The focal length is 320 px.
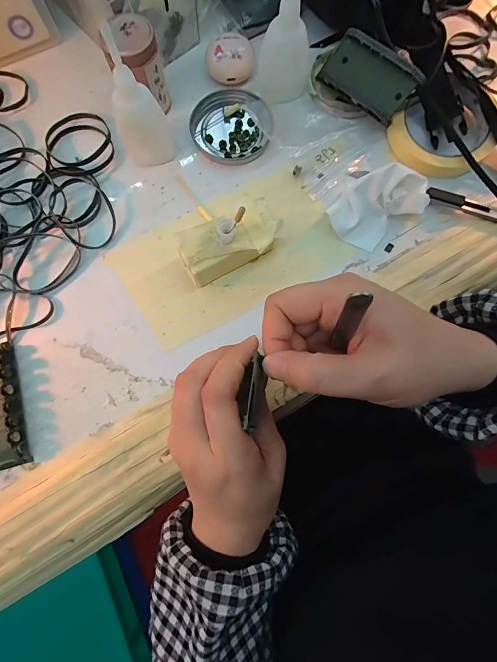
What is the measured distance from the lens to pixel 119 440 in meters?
0.255

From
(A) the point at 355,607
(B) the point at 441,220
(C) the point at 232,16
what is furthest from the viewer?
(C) the point at 232,16

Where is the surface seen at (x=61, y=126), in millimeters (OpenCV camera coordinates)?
(-183, -199, 311)

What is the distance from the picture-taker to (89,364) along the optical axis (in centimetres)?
27.0

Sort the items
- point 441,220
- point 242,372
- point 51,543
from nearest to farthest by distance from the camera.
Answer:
point 242,372 < point 51,543 < point 441,220

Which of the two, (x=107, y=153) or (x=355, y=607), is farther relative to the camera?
(x=107, y=153)

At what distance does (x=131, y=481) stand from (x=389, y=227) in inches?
12.19

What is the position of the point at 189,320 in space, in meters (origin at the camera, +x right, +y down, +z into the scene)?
(-0.051, -0.009, 0.278)

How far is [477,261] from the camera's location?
0.282 meters

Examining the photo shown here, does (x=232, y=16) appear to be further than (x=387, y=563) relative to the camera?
Yes

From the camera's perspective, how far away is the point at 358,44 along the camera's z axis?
293mm

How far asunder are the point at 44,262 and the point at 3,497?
0.647ft

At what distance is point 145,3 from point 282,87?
0.134 m

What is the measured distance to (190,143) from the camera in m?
0.307

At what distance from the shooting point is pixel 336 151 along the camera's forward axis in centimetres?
29.8

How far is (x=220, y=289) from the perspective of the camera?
0.283 m

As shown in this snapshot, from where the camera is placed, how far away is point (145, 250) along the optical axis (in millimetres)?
290

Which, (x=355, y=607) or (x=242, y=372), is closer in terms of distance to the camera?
(x=242, y=372)

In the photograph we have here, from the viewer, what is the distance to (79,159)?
309mm

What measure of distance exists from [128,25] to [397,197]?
0.871ft

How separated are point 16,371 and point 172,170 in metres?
0.227

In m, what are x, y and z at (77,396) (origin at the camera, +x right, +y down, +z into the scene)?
(-0.142, 0.055, 0.265)

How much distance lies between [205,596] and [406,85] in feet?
1.365
